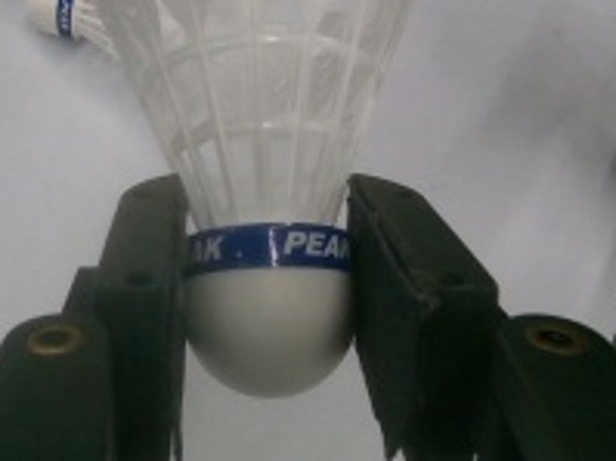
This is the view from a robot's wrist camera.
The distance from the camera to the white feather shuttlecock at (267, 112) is 8.3 cm.
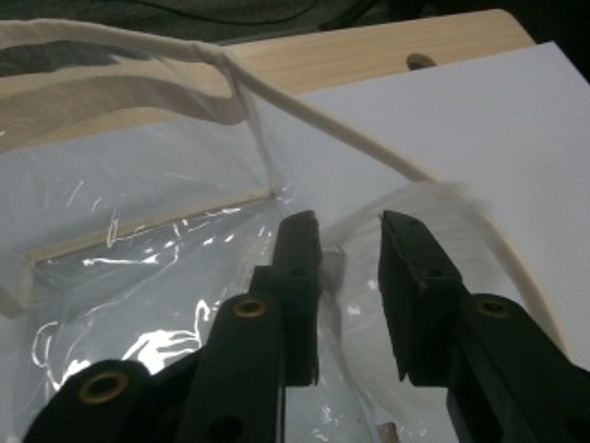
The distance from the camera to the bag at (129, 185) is 35.3 cm.
